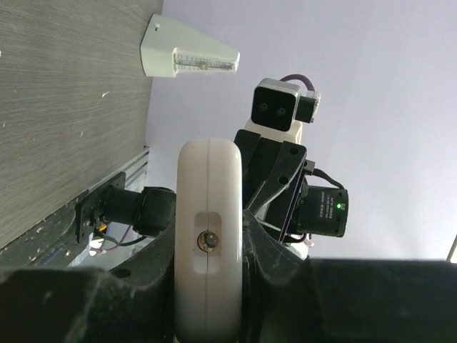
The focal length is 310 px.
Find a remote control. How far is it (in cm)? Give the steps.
Location: (208, 214)
Edges: (175, 240), (241, 240)
Apparent size = 241 - 175 = 66 px
Actual size: about 1.6 cm
Distance = focal length * actual size / apparent size = 310 * 1.6 / 66 = 7.5 cm
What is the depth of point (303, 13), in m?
0.743
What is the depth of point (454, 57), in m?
0.761
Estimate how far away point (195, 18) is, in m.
0.750
